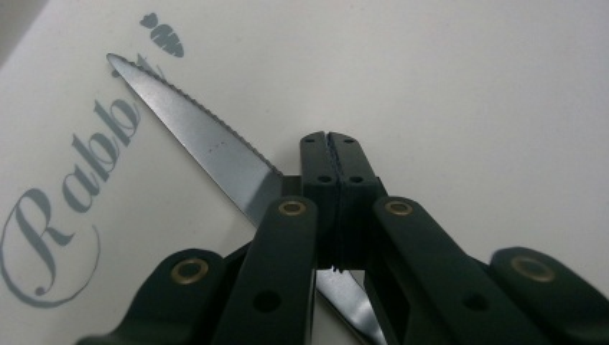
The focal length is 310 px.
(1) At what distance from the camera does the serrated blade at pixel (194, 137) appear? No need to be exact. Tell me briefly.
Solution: I'd estimate 4 in.
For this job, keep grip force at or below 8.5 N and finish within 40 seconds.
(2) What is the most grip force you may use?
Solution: 8.5 N
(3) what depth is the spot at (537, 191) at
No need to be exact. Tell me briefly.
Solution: About 5 in from the camera.
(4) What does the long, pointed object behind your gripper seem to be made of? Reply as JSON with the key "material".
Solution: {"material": "metal"}
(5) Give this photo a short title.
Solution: Serrated knife beneath a dark gripper
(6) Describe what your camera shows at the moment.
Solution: A knife with a serrated edge lies diagonally on a pale surface, partly hidden behind my dark gripper. Grey decorative lettering and a small carrot-like picture are printed on the surface to the left.
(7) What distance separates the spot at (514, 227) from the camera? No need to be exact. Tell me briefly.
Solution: 5 in, roughly.
